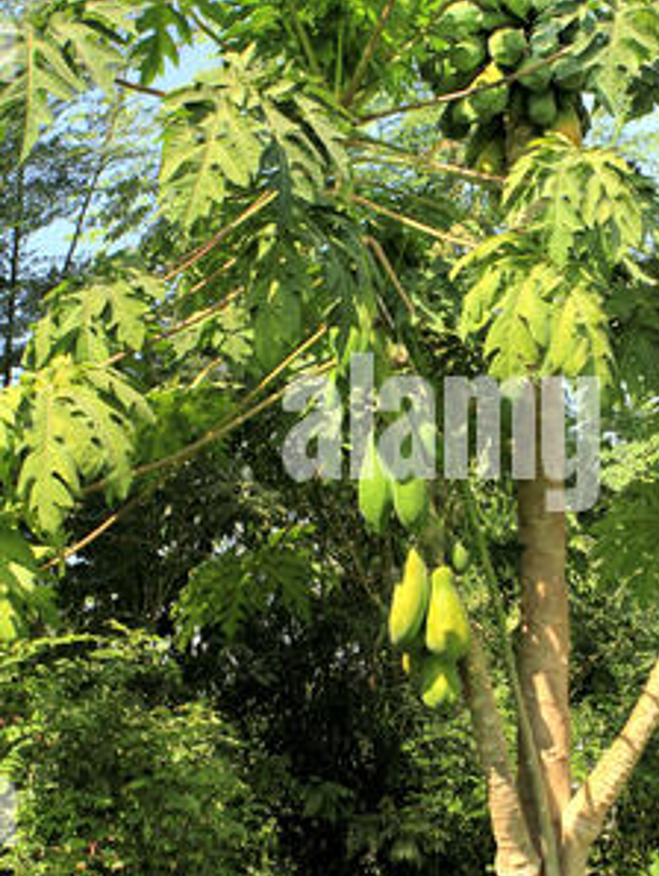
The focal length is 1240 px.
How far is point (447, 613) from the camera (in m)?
2.61
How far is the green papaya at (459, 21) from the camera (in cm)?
293.8
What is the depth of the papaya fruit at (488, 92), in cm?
299.6
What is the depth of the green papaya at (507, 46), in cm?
295.1
